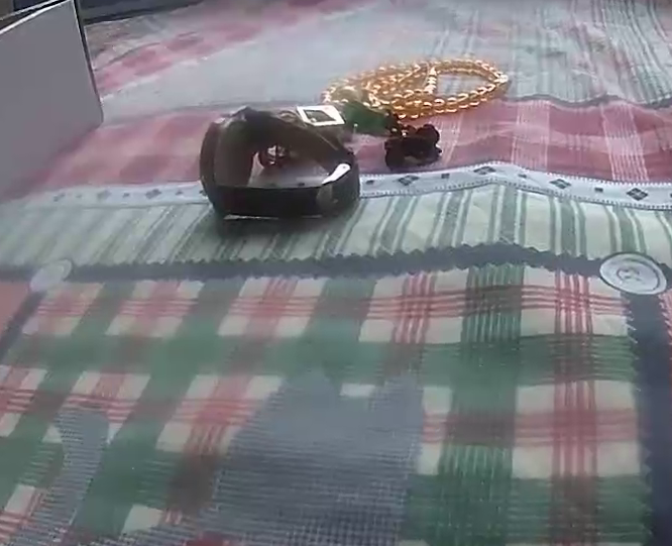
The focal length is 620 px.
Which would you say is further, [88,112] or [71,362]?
[88,112]

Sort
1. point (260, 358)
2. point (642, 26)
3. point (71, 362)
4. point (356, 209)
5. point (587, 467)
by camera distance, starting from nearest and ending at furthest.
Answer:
point (587, 467) < point (260, 358) < point (71, 362) < point (356, 209) < point (642, 26)

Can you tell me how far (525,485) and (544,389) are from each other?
3.2cm

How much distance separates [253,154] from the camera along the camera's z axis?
0.29m

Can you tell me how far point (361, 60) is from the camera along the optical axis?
1.399 ft

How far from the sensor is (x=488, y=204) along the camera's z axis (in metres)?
0.24

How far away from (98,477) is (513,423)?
0.12 metres

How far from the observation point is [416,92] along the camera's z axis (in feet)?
1.09

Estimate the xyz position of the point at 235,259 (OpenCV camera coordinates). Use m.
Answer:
(-0.040, -0.006, 0.244)

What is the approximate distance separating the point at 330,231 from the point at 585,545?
0.520ft

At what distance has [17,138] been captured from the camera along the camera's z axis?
36.8 centimetres

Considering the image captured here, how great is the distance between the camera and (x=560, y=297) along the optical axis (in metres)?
0.19

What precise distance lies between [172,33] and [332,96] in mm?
335

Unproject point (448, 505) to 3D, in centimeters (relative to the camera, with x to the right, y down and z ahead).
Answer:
(2.6, 5.5, 13.9)

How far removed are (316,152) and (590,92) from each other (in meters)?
0.17

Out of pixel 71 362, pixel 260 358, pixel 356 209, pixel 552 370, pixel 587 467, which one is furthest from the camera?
pixel 356 209

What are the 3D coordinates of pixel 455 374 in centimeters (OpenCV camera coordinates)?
(3.4, 2.9, 17.3)

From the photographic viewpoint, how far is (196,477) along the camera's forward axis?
0.528ft

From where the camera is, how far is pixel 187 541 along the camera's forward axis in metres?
0.14

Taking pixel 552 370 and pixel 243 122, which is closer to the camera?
pixel 552 370

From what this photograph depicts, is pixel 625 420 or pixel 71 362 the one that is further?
pixel 71 362

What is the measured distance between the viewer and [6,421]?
199 millimetres

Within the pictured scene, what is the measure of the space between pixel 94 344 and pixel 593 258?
0.603 feet
